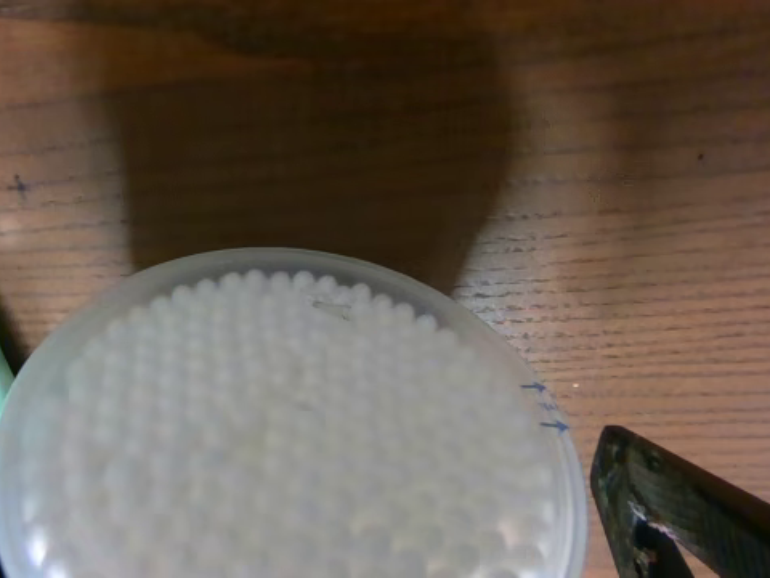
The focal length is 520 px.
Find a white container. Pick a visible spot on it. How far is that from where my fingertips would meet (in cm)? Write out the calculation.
Where the fingertips would meet: at (319, 478), depth ≈ 9.5 cm
White container: at (270, 424), depth ≈ 7.3 cm
Ahead = object depth − fingertip depth = 7.3 − 9.5 = -2.2 cm
Right of the fingertips ≈ -0.7 cm
Down from the fingertips ≈ -1.5 cm
Total distance = √(ahead² + right² + down²) = √((-2.2)² + (-0.7)² + (-1.5)²) = 2.8 cm
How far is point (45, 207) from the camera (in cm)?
10.8
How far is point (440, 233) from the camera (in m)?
0.10
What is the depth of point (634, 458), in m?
0.09
